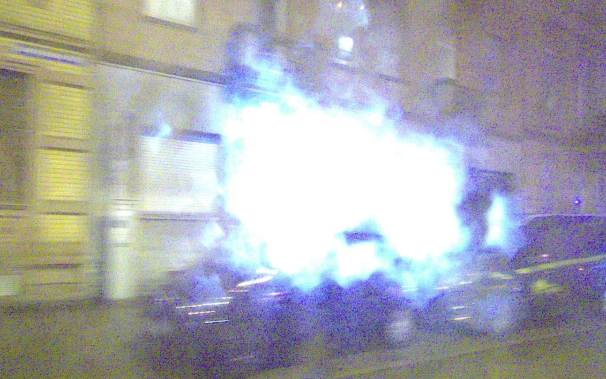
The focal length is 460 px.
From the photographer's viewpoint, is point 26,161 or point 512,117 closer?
point 26,161

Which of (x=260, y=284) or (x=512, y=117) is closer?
(x=260, y=284)

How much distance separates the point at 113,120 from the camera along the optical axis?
26.1 ft

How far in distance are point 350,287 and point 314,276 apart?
540 mm

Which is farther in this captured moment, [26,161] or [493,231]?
[493,231]

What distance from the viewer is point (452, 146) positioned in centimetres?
1380

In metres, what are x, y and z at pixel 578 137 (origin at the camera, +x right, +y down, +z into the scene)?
(9.56, -1.70, 17.44)

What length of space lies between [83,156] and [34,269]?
203 centimetres

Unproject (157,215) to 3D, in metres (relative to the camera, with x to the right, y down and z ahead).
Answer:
(-2.78, 0.47, 8.54)

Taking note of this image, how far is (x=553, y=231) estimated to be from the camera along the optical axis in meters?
8.07

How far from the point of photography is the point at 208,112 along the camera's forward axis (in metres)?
9.27

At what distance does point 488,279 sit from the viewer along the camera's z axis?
273 inches

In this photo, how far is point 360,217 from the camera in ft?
41.6

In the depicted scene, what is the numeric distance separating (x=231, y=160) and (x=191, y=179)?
2.95 feet

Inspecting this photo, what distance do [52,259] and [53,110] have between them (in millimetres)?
2434

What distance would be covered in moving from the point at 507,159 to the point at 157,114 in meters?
11.4

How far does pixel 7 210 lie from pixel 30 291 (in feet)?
4.32

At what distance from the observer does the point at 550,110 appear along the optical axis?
1700 cm

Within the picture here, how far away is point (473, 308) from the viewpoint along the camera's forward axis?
6703mm

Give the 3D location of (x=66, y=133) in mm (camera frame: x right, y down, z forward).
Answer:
(-4082, -932, 7640)

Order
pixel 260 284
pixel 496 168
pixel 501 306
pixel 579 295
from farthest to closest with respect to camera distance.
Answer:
pixel 496 168
pixel 579 295
pixel 501 306
pixel 260 284

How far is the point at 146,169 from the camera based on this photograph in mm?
8703

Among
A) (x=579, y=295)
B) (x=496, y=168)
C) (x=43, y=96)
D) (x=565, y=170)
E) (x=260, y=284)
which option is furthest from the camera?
(x=565, y=170)
